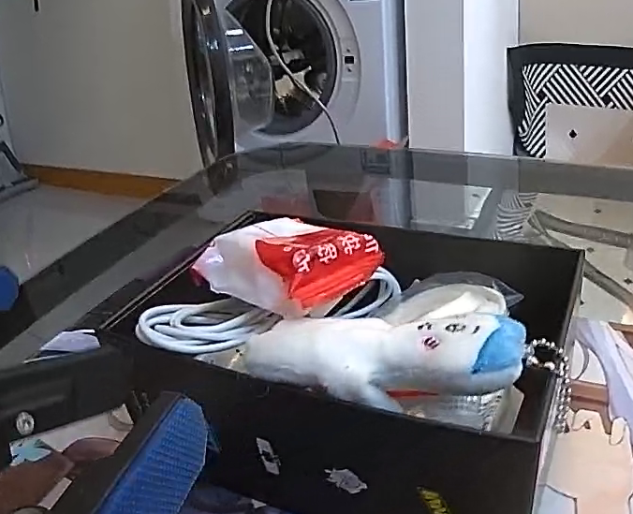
Measure how much further back pixel <169, 31> is relative to the red-white packet at <301, 266>.
[A] 9.4 feet
[B] 4.3 feet
B
Measure how much further back pixel <23, 201> is relative to the black box at <375, 481>.
[A] 11.5 feet
[B] 6.1 feet
[C] 3.3 feet
[D] 21.6 feet
B
Measure how much further back pixel <61, 175> is relative to pixel <170, 78>.
[A] 2.6 feet
[B] 1.7 feet
B
Measure how much further back pixel <279, 167> is relative to pixel <389, 425>.
[A] 1.5 feet
[B] 3.1 feet
A
